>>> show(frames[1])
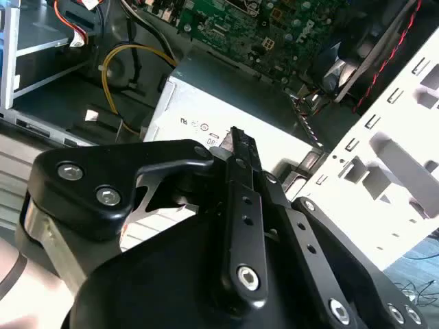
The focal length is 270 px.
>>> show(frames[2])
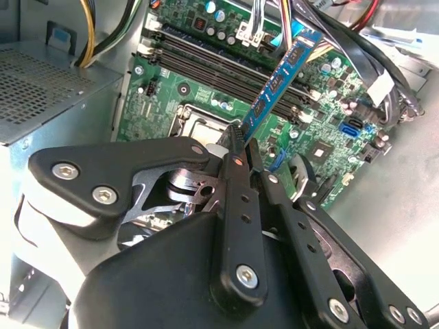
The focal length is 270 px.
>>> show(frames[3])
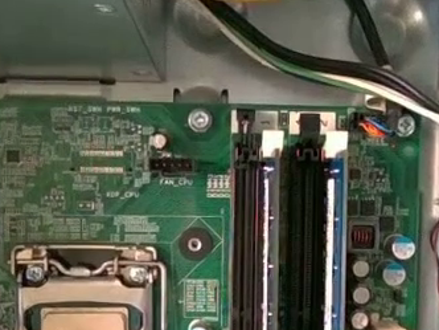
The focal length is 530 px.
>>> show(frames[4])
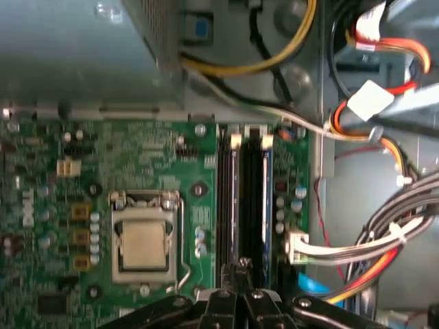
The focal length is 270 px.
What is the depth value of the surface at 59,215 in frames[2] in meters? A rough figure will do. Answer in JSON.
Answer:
{"result_m": 0.07}
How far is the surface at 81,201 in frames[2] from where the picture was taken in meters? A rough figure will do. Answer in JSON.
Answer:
{"result_m": 0.07}
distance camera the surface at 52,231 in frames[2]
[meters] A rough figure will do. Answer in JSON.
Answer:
{"result_m": 0.07}
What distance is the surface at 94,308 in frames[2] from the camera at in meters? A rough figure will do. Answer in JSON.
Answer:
{"result_m": 0.05}
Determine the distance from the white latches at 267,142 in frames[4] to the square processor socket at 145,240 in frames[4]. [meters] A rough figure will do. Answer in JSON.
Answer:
{"result_m": 0.11}
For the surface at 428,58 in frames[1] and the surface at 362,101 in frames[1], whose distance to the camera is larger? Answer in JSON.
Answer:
{"result": "surface at 362,101 in frames[1]"}
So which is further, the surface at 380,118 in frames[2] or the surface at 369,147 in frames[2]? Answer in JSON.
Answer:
{"result": "surface at 369,147 in frames[2]"}
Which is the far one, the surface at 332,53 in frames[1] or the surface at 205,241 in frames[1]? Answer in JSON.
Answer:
{"result": "surface at 332,53 in frames[1]"}
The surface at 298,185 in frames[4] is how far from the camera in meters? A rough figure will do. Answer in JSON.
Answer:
{"result_m": 0.20}
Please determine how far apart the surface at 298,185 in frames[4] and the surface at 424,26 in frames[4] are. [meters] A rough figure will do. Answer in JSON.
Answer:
{"result_m": 0.12}
